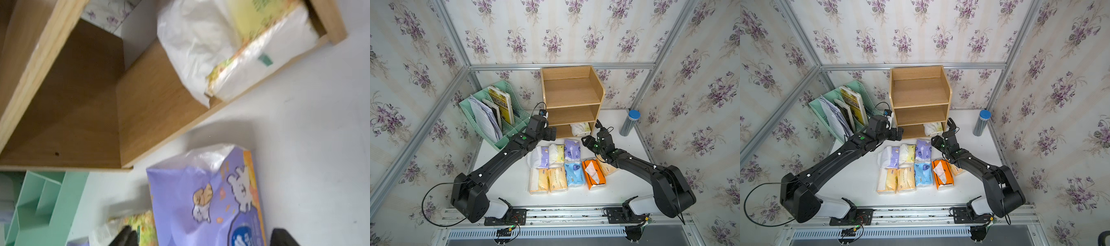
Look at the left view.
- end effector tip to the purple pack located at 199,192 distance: 0.08 m
